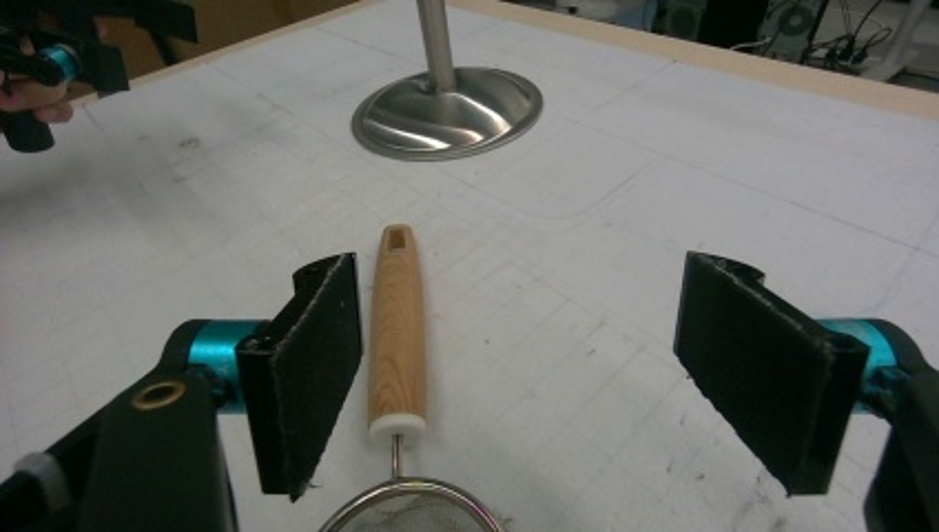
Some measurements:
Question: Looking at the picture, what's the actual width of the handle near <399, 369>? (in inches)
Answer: 0.8

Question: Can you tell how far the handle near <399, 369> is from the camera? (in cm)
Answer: 18.3

